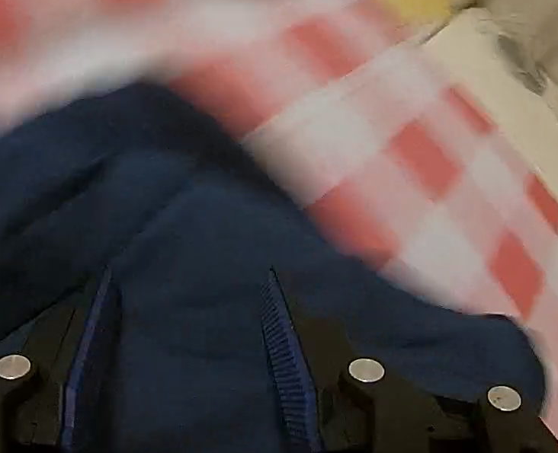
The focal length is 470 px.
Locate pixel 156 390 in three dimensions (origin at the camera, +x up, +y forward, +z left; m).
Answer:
(-0.040, 0.107, 0.028)

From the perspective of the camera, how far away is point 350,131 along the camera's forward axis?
29.1 cm

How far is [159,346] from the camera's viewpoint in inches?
4.53

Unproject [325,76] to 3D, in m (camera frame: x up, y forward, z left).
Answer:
(0.099, 0.304, -0.033)

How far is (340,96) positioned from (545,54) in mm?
873

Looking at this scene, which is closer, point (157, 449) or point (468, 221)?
point (157, 449)

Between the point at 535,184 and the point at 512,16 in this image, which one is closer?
the point at 535,184

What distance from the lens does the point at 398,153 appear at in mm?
302

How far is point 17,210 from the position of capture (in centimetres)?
11.6

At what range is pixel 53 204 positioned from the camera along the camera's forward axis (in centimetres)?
12.2

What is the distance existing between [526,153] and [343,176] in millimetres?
572

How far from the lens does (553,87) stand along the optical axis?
88.7 cm

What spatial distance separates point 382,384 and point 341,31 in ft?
1.023

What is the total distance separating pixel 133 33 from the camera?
248 mm

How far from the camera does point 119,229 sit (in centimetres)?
12.8

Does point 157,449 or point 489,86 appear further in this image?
point 489,86

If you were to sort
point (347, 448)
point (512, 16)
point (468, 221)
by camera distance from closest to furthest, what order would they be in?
point (347, 448), point (468, 221), point (512, 16)

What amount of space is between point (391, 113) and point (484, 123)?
115 mm

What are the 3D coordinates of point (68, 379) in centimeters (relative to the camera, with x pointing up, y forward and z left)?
(-2.9, 7.5, 3.6)

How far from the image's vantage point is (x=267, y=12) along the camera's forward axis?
310mm

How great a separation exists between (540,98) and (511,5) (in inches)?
9.48

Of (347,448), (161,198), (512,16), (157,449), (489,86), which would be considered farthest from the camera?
(512,16)

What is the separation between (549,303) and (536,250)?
44mm
